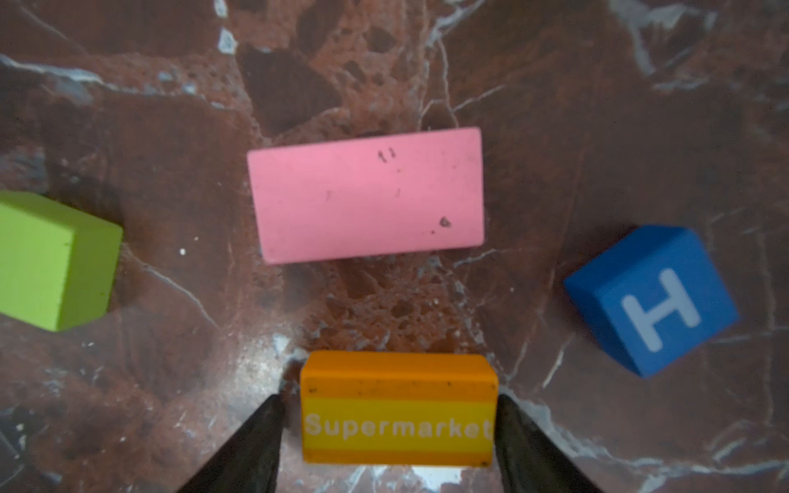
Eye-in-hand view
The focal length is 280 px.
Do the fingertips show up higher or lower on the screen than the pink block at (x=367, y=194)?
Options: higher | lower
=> lower
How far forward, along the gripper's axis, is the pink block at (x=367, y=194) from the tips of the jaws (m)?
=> 0.011 m
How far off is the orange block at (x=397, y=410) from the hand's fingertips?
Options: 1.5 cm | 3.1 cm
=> 1.5 cm
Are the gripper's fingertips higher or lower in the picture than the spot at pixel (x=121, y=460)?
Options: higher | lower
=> higher
